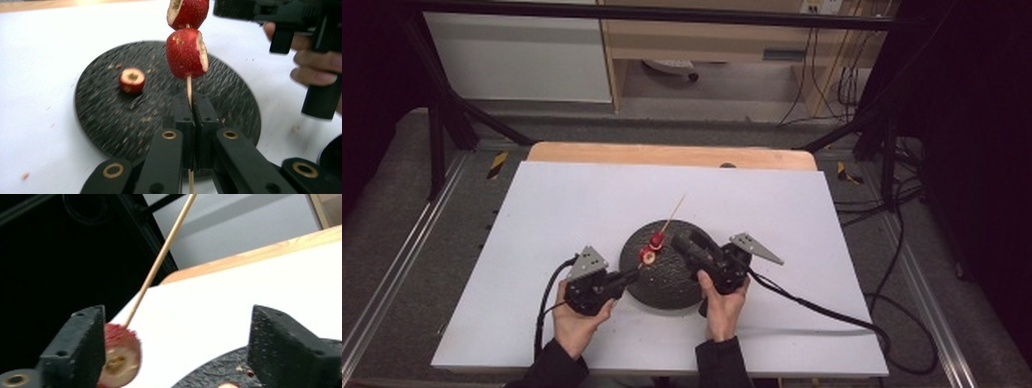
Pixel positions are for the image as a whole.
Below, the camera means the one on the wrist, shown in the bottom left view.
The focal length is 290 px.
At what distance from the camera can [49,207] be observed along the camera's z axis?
128.0 centimetres

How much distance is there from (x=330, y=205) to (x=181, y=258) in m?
0.839

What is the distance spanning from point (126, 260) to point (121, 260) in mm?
36

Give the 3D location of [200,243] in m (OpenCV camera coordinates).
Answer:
(0.169, -0.283, 1.737)

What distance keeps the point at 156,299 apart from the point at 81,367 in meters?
0.483

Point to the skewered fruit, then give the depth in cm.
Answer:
(123, 358), 13.0 cm

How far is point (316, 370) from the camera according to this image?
6.7 centimetres

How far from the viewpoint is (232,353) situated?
247 mm

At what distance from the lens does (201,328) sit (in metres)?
0.362

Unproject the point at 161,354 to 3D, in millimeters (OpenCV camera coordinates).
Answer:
(-12, 82, 360)

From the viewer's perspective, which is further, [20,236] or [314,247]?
[20,236]

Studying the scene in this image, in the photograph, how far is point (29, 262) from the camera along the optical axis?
118.6 cm

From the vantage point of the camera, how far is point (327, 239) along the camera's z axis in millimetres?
407

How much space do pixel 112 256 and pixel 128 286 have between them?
0.185 m

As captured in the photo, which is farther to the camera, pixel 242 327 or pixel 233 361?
pixel 242 327

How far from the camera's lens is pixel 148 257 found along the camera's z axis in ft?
5.128

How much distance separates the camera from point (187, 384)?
0.247 metres

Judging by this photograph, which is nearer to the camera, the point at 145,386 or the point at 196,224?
the point at 145,386
